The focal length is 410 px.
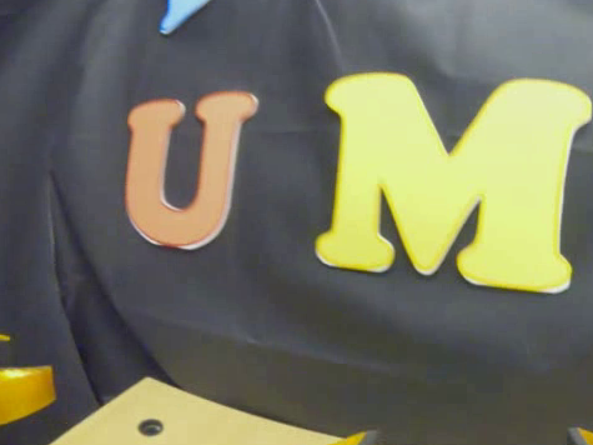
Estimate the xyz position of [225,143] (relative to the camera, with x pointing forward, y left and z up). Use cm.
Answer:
(65.5, 12.6, 14.5)

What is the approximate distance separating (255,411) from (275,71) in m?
0.668

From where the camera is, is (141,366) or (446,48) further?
(141,366)

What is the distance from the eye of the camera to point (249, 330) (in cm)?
65.6

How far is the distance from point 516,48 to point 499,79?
0.063 m

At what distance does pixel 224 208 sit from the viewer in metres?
0.661

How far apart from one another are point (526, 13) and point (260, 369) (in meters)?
0.763

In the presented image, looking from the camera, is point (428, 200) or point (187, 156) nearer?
point (428, 200)

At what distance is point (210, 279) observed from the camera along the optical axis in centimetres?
68.0

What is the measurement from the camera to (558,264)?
1.384ft

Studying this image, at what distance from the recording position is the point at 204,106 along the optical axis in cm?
67.4

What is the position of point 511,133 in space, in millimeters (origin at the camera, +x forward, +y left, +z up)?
(449, -262, 137)

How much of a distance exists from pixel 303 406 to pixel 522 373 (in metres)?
0.378

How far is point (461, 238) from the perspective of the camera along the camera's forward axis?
0.487 m

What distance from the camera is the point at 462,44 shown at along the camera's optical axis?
0.487 metres

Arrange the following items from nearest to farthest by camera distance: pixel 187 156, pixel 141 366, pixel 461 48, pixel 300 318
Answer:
pixel 461 48 < pixel 300 318 < pixel 187 156 < pixel 141 366

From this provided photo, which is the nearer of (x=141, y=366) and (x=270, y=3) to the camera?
(x=270, y=3)

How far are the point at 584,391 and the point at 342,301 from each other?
39.1cm

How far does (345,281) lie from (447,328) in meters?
0.164

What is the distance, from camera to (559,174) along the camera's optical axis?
0.419 m

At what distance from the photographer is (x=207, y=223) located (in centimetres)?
67.6

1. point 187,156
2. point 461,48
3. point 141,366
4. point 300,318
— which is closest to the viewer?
point 461,48

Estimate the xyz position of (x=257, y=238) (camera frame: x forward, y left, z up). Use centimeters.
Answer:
(63.5, 6.2, -2.6)
